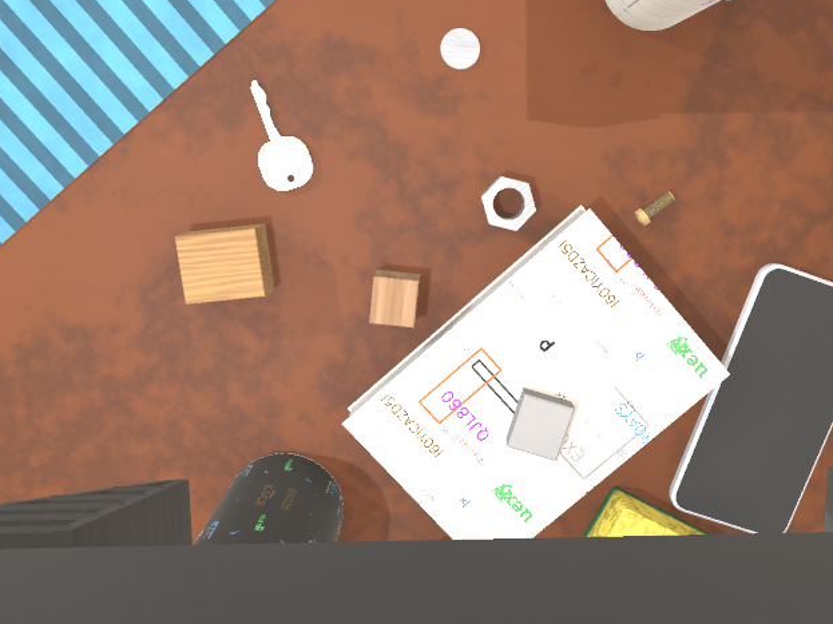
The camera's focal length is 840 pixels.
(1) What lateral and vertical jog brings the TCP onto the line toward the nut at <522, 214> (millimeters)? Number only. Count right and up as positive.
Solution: (28, 37)
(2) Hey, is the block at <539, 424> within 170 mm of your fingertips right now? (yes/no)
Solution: no
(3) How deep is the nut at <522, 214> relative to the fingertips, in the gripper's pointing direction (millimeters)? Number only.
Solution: 308
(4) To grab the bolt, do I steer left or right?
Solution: right
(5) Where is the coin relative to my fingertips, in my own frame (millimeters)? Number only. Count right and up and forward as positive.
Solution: (-4, 122, 316)
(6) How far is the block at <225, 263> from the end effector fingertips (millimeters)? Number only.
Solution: 321
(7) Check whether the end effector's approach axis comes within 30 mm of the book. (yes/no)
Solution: no
